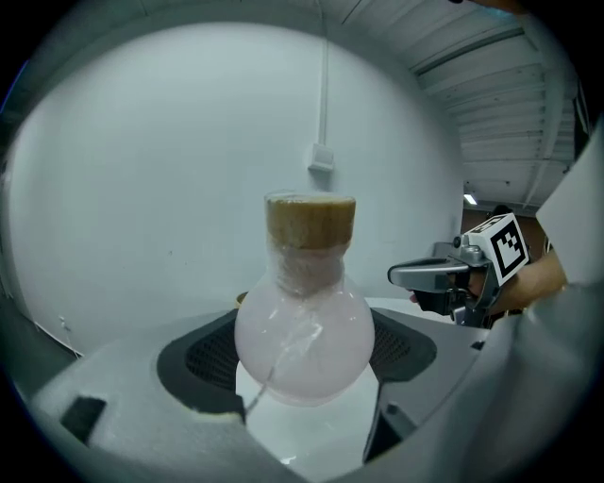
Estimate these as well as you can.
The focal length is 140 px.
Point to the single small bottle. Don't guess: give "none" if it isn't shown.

304,325

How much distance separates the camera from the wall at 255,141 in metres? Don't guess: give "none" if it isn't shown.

around 0.413 meters

